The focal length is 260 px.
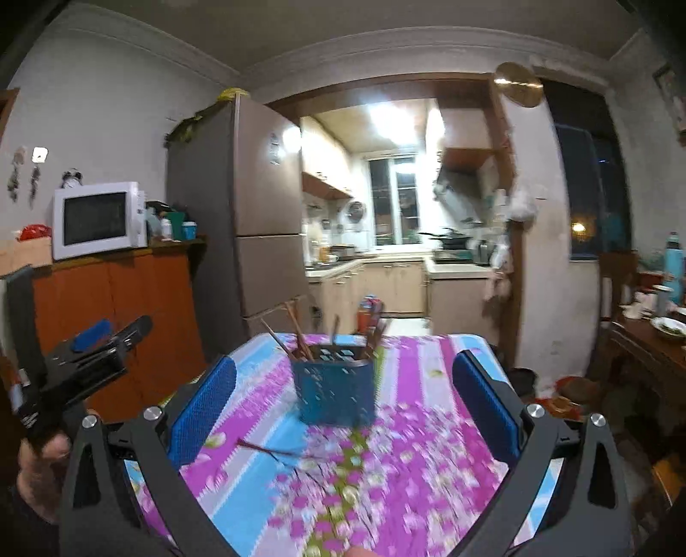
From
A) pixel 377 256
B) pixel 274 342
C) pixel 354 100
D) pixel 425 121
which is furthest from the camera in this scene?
pixel 377 256

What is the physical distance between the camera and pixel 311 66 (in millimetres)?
1442

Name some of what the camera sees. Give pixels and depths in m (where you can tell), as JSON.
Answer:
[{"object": "dark loose chopstick", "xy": [270, 450], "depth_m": 0.369}, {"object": "blue perforated utensil holder", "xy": [337, 386], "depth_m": 0.410}, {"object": "flowered pink-and-blue cloth", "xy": [420, 429], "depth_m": 0.400}, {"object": "cluttered wooden table", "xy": [652, 343]}]

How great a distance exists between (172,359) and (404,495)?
1050mm

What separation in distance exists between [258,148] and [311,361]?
3.602ft

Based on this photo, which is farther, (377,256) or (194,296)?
(377,256)

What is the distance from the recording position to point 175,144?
3.733 feet

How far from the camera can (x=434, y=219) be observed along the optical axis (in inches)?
138.01

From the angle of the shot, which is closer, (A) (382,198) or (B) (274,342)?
(B) (274,342)

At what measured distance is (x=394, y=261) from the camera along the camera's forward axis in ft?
10.762

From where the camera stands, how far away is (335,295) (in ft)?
7.532

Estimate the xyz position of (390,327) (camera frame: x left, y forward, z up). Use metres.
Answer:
(-0.555, 3.083, -0.527)

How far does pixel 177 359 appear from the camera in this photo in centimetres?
95.1

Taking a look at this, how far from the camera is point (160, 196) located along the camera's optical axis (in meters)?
1.189

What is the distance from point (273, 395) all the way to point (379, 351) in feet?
1.095

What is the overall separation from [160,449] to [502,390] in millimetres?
113

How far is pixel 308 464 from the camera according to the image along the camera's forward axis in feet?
1.112

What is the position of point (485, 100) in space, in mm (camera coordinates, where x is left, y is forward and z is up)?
(-978, 1291, 1263)
